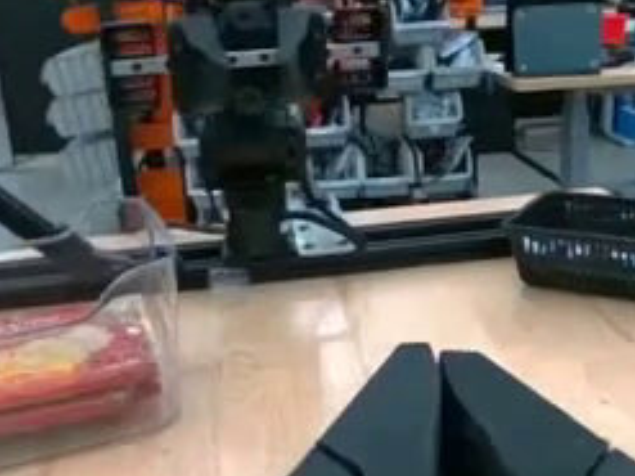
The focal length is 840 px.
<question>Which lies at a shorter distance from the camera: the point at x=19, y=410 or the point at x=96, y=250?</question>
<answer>Pretty sure it's the point at x=19, y=410.</answer>
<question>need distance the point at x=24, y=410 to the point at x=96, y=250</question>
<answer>~23.8 centimetres</answer>
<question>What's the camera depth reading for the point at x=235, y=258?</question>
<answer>Looks like 72.4 centimetres.</answer>
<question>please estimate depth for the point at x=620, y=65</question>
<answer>233.4 centimetres from the camera.</answer>
